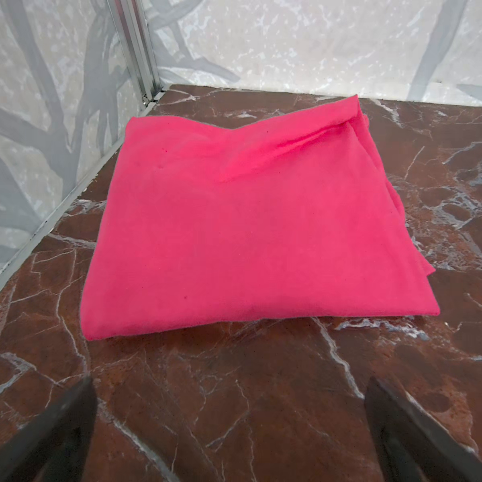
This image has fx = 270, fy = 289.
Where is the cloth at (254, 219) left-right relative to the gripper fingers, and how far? 2.1 cm right
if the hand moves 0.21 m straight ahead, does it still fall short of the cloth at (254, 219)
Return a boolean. False
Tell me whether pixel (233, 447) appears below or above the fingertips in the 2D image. Below
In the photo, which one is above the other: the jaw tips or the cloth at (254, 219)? The cloth at (254, 219)
